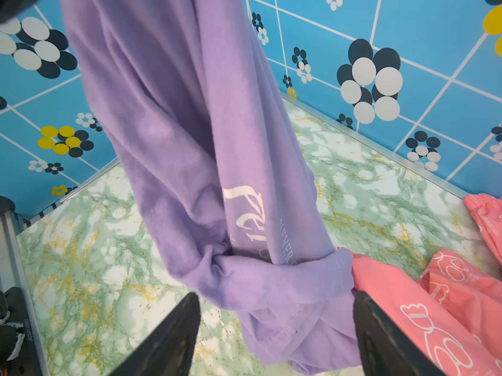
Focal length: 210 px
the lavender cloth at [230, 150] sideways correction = Left by 24 millimeters.
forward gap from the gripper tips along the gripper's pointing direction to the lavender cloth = 56 millimeters.
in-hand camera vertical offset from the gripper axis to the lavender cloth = Up by 48 millimeters.
